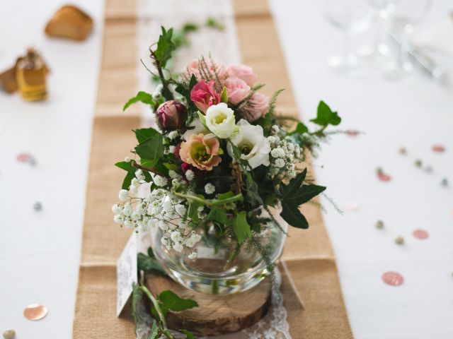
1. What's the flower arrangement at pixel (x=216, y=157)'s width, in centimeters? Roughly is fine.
24 cm
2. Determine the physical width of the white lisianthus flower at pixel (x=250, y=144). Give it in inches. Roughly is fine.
2 in
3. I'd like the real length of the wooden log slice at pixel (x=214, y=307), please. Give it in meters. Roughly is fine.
0.14 m
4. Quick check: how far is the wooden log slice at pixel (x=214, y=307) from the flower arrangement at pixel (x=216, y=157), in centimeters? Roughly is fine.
19 cm
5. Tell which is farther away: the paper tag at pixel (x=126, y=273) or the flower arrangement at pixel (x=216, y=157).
The paper tag
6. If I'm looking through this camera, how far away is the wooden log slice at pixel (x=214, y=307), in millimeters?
1018 mm
